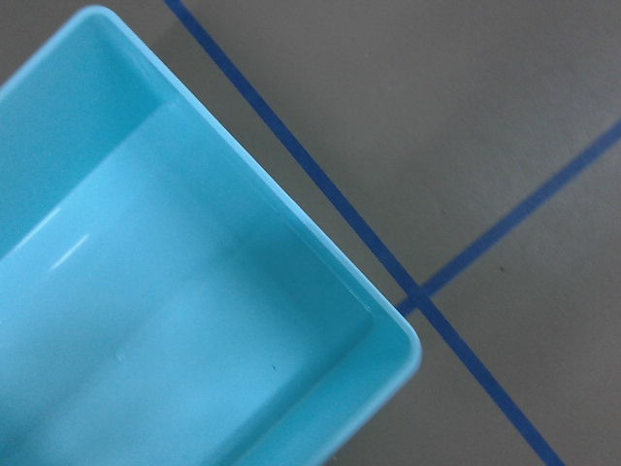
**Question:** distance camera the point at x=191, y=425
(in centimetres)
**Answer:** 31.7cm

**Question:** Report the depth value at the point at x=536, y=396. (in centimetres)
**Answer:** 30.7cm

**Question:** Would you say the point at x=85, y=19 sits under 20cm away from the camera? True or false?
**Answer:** false

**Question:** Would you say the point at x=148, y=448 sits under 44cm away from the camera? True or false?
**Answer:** true

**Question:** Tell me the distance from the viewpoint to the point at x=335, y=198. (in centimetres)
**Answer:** 32.3cm

